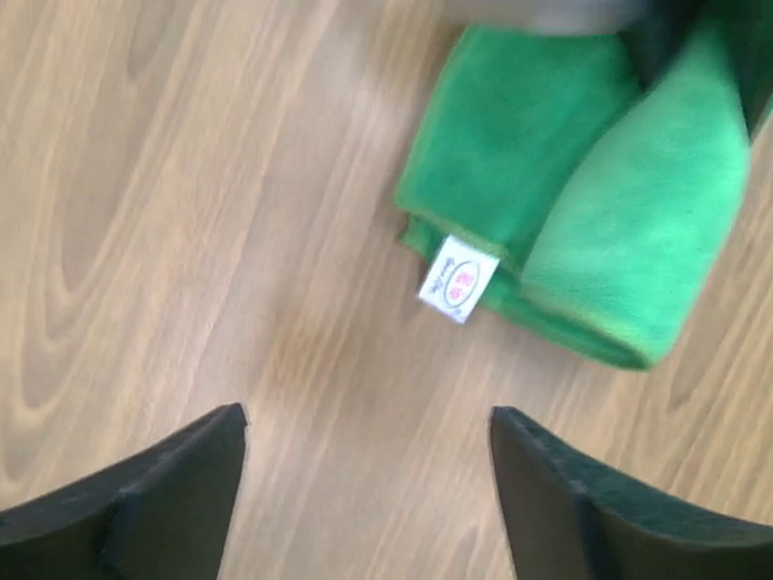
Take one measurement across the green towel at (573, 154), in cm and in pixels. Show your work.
True size ≈ 13.2 cm
Endpoints: (434, 91), (731, 225)
Size in the image = √((731 − 434)² + (225 − 91)²) = 326 px
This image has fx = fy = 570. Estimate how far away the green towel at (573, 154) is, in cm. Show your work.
Depth = focal length × true size / size in the image = 570 × 13.2 / 326 = 23.1 cm
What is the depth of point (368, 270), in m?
0.256
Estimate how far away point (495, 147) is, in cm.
24.8
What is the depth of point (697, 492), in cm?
27.6
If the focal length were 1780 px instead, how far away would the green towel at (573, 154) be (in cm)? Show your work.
Depth = focal length × true size / size in the image = 1780 × 13.2 / 326 = 72.1 cm
